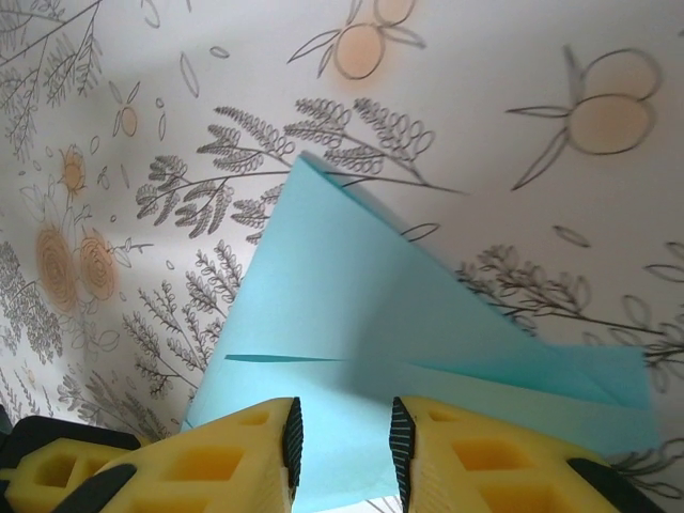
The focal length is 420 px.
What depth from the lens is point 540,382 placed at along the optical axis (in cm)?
7.6

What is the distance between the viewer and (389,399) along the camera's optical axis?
3.77 inches

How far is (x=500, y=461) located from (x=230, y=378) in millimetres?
84

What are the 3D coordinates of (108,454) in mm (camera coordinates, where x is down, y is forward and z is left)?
(69, 142, 82)

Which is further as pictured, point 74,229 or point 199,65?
point 74,229

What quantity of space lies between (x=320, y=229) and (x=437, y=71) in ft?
0.138

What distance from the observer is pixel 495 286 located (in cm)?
7.7

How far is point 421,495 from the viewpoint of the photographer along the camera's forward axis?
0.072m

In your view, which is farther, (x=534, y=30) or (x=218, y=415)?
(x=218, y=415)

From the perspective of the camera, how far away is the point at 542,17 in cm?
6.5

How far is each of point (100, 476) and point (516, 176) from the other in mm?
81

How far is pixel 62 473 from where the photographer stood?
138mm

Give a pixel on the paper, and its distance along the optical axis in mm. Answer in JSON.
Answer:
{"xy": [353, 299], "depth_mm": 96}

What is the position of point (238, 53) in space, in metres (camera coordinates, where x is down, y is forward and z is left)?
(-0.050, 0.103, 0.026)

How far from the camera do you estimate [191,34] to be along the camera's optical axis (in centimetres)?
11.2

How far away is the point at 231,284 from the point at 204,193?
2.7 cm

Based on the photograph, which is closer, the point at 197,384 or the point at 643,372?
the point at 643,372

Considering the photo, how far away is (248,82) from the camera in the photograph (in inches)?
4.05
